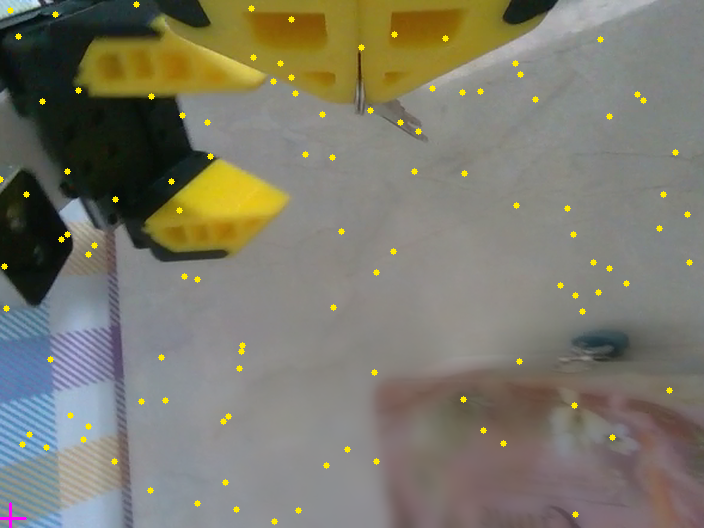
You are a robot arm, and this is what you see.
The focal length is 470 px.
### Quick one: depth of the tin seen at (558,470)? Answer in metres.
0.22

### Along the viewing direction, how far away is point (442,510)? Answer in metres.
0.26

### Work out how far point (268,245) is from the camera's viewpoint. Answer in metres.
0.49

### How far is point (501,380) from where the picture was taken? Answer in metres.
0.24

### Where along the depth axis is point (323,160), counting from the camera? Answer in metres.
0.44

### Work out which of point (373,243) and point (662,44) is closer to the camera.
point (662,44)

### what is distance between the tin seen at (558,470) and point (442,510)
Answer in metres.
0.07

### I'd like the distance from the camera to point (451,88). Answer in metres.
0.35

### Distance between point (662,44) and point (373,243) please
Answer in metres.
0.24

